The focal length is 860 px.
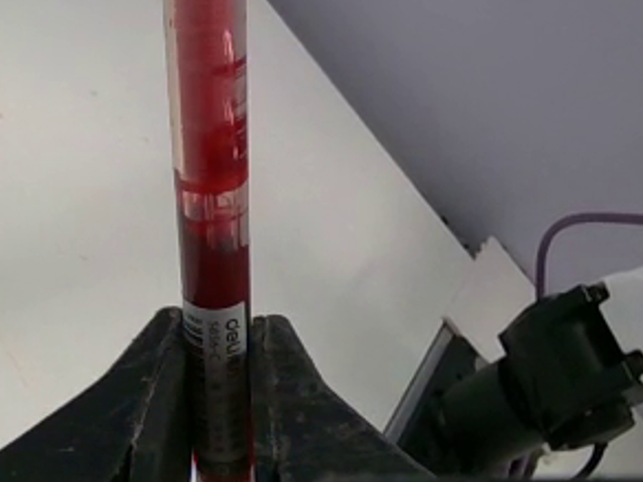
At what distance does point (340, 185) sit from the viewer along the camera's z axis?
27.45 inches

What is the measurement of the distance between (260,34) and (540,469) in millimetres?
423

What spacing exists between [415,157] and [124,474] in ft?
2.579

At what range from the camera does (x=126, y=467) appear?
8.1cm

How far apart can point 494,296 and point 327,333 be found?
26.0 centimetres

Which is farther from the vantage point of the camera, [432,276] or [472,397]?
[432,276]

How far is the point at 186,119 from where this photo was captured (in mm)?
102

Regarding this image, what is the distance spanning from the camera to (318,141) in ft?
2.336

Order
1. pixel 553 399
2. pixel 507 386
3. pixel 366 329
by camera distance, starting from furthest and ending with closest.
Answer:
pixel 366 329 → pixel 507 386 → pixel 553 399

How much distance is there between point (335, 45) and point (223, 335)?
2.455 ft

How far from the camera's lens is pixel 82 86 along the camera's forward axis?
1.698ft

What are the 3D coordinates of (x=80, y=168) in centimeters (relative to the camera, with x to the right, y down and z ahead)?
(-13.6, -4.1, 47.7)

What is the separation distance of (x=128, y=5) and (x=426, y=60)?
1.027 ft

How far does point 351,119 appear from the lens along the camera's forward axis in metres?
0.784

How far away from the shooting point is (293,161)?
664 millimetres

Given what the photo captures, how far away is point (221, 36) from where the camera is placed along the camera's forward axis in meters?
0.096

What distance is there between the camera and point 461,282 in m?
0.767

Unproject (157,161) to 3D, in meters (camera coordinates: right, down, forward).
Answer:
(-0.103, -0.050, 0.535)

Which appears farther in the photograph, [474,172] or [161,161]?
[474,172]

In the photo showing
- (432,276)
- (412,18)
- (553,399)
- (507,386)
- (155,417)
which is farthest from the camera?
(412,18)

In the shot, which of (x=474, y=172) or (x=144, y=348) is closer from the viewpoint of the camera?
(x=144, y=348)

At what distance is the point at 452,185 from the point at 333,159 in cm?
17.7

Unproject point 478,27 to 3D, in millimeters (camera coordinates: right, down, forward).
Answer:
(141, -193, 787)
